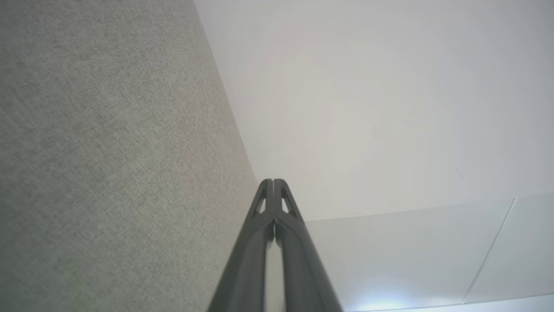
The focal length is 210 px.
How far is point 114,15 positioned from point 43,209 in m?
0.159

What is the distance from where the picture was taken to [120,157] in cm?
15.6

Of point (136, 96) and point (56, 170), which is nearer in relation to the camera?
point (56, 170)

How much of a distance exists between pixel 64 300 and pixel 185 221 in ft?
0.340

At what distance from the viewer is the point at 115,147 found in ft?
0.504

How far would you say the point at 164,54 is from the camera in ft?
0.741

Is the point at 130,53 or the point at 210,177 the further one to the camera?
the point at 210,177

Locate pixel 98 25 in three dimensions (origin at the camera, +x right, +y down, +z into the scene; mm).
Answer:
(-137, -95, 155)

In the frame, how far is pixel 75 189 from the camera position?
12.5 centimetres

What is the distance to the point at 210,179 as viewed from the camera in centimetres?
26.5

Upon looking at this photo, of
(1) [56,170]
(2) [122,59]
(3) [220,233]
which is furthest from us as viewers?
(3) [220,233]

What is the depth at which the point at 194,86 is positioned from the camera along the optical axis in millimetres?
274

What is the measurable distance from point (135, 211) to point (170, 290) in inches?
3.14

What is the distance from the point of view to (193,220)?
0.220m

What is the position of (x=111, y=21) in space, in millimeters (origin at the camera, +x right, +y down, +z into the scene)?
(-137, -105, 167)

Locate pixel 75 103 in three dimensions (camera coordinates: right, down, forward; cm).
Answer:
(-13.1, -3.0, 13.2)

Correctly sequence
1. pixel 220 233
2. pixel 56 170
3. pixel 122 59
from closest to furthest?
1. pixel 56 170
2. pixel 122 59
3. pixel 220 233

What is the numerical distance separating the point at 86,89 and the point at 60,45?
3.0 cm

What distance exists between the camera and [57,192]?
11.6 centimetres

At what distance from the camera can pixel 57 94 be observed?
12.3 centimetres

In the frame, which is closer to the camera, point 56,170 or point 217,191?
point 56,170

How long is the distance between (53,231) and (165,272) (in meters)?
0.094
